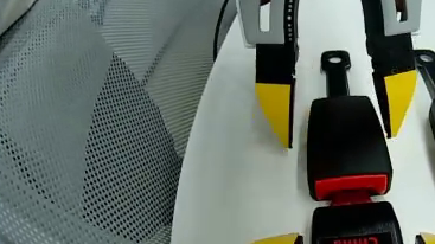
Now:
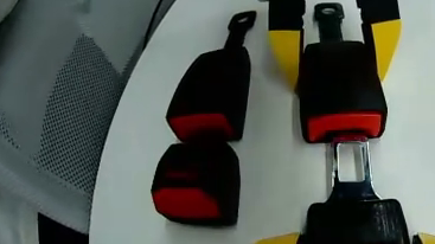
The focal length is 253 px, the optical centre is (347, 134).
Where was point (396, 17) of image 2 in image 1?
moved
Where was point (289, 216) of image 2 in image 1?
out of view
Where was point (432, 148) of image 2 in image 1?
out of view
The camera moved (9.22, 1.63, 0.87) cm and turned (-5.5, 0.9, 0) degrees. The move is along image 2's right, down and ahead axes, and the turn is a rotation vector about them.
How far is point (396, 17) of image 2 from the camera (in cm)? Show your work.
Same point in image 1: it moved, so can't triangulate
Depth ≈ 15.0 cm
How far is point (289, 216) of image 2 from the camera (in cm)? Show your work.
Same point in image 1: out of view, so can't triangulate
Depth ≈ 13.4 cm
